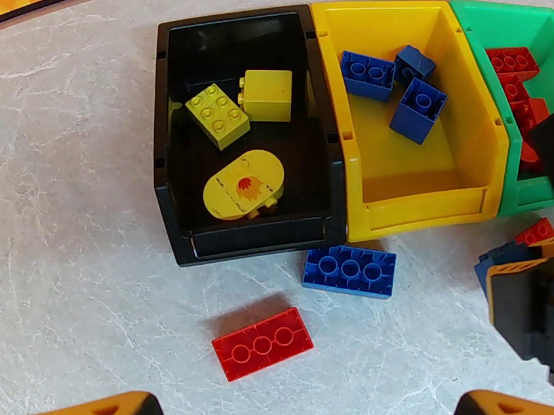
Does moving the yellow container at [446, 176] to the image centre require decreasing its x-coordinate? -> yes
After mirroring the image left-to-right, is the green container at [490, 25] on the left or right side? -> left
Ranking the objects by how close they appear to the image's bottom edge, closest first, does the yellow brick at [265, 90] rank above the red lego at [280, 337]? -> no
To move the yellow container at [446, 176] away from the middle of the image, do I slide it left or right? -> right
